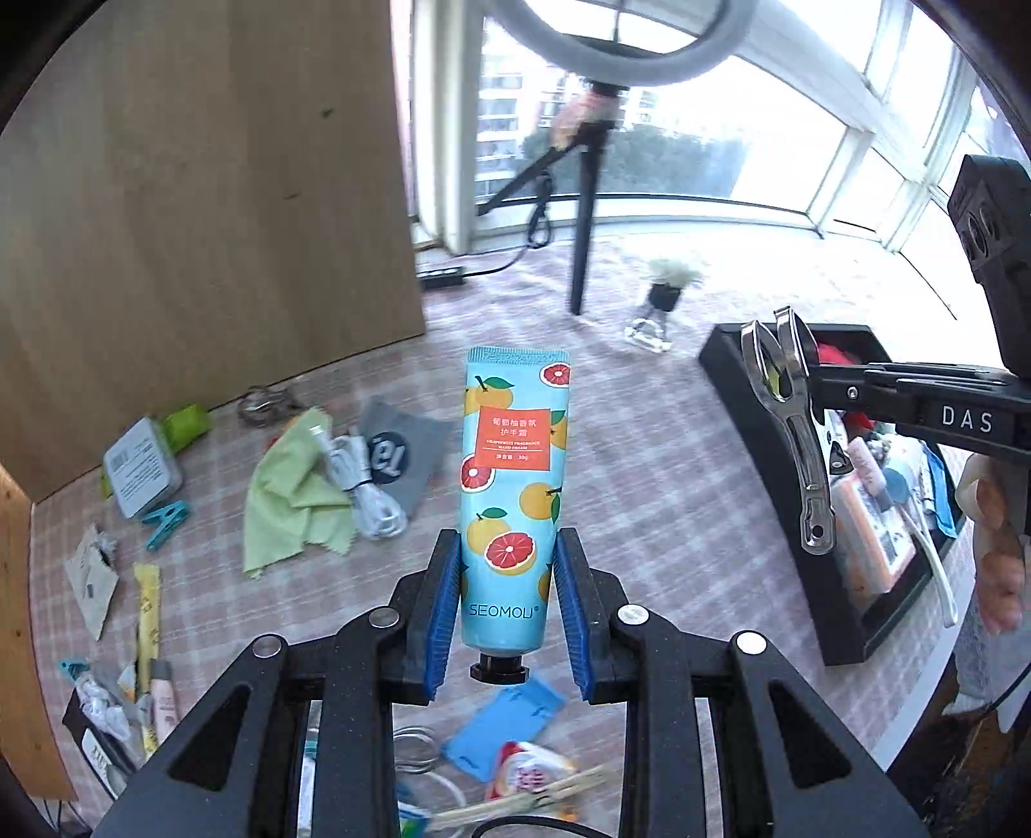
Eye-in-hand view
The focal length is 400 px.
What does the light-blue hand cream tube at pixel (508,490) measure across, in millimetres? I'd estimate 29 millimetres.
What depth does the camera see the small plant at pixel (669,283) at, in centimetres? The small plant at pixel (669,283) sits about 29.9 centimetres away.
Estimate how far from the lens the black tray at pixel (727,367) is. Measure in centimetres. That's 31.3 centimetres.
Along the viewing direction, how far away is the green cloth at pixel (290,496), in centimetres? That's 24.4 centimetres.
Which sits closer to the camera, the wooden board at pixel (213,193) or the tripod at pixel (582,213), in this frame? The closer one is the wooden board.
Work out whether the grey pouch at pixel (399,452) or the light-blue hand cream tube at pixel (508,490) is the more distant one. The more distant is the grey pouch.
